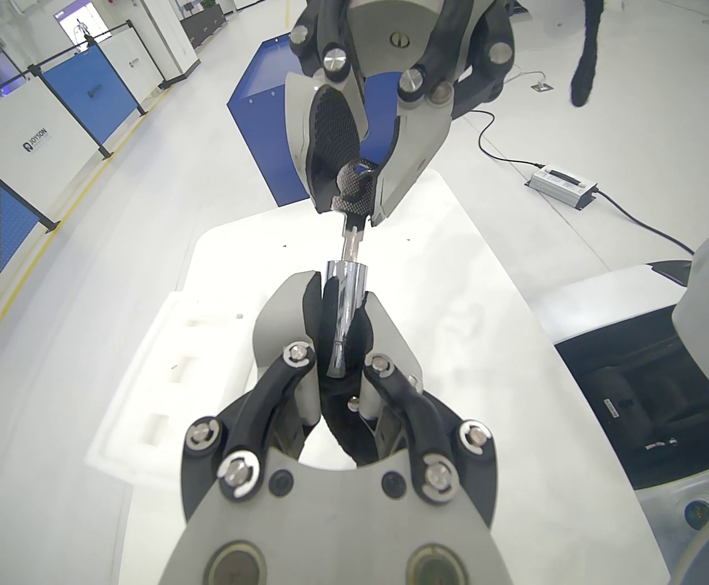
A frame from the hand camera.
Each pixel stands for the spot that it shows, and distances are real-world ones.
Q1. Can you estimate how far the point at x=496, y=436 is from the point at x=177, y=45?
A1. 701.3 cm

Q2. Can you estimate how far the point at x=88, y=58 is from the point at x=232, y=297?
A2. 522.6 cm

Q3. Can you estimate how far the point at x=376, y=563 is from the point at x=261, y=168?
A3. 73.2 cm

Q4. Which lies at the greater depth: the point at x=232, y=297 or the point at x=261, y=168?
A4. the point at x=261, y=168

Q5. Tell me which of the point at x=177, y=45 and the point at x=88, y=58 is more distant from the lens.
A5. the point at x=177, y=45

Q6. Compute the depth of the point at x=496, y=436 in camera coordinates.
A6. 29.2 cm

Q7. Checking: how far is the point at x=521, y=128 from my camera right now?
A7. 163.0 cm

